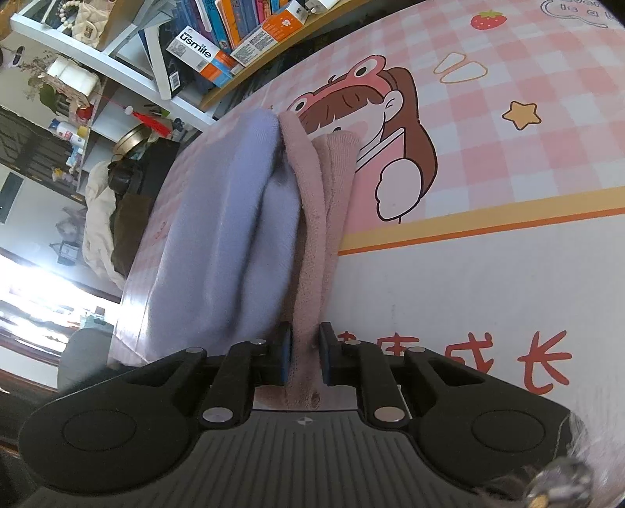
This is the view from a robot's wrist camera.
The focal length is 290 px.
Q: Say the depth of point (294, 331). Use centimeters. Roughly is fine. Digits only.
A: 13
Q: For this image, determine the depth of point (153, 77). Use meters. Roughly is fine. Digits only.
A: 0.47
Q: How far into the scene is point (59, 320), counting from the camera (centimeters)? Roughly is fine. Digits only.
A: 192
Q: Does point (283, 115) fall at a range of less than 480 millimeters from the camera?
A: yes
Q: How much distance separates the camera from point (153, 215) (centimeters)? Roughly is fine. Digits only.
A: 62
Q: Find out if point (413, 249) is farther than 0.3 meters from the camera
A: no
